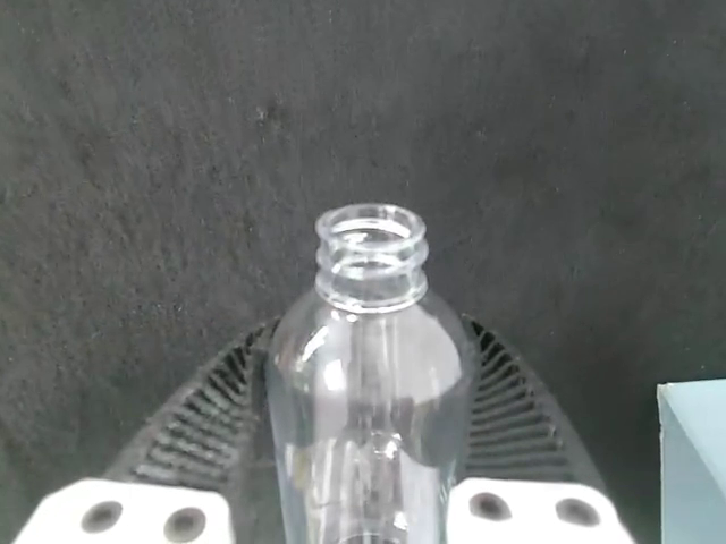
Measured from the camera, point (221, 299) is 21.4 centimeters away.
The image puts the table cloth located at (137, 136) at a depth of 21.0 centimeters.
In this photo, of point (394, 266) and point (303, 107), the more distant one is point (303, 107).
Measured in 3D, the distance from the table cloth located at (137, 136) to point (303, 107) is 6.8 centimeters.
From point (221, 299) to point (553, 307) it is 13.6 centimeters.
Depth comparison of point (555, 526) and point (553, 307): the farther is point (553, 307).
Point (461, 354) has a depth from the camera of 11.1 centimeters.
